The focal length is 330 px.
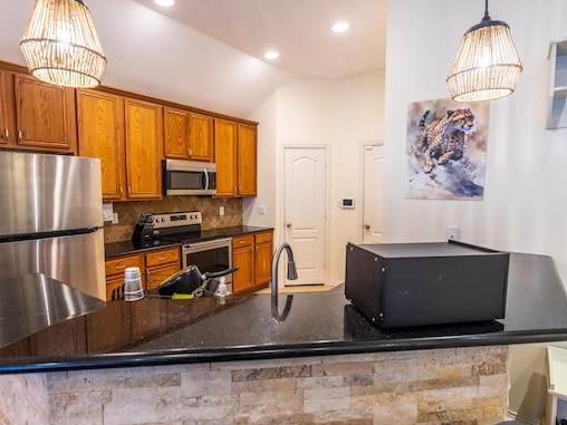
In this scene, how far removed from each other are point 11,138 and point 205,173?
199 centimetres

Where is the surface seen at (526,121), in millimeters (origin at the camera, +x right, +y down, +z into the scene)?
(1452, -550, 2048)

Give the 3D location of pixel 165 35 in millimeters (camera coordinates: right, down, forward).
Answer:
(-1148, -1720, 3121)

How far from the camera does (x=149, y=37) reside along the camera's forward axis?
120 inches

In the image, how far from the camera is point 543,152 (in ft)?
6.58

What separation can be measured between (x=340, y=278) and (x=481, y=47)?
3.86 meters

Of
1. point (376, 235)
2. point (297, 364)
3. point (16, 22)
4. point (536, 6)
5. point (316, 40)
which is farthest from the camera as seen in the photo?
point (376, 235)

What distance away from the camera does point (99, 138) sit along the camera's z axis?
3085 mm

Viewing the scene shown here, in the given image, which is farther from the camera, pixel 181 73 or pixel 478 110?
pixel 181 73

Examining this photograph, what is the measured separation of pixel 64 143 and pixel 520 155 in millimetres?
3483

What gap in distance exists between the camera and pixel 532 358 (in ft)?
6.67

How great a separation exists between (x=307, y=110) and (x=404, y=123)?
2524 millimetres

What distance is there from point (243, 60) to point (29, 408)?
3.91m

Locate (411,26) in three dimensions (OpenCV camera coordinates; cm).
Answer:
(91, -133, 239)

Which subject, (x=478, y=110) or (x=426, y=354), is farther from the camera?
(x=478, y=110)

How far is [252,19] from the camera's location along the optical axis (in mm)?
3071

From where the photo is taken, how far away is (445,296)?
3.02ft

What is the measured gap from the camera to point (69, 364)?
2.33 feet

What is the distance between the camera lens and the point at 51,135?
8.93ft

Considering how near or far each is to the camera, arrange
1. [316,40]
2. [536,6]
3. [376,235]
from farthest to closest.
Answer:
1. [376,235]
2. [316,40]
3. [536,6]

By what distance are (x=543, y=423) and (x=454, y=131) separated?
1826 mm

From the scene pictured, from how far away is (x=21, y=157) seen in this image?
7.25 ft
